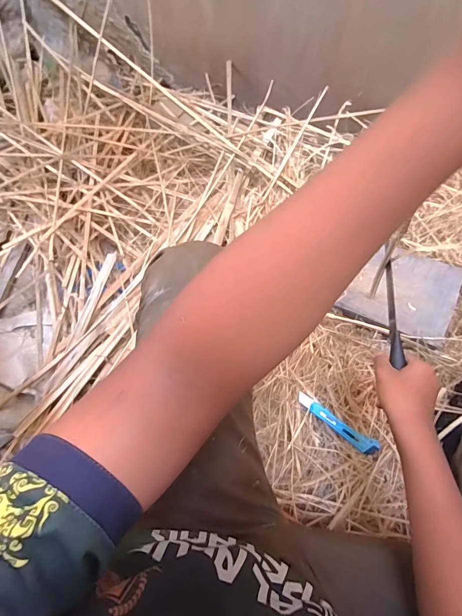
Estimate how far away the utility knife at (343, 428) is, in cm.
68.4
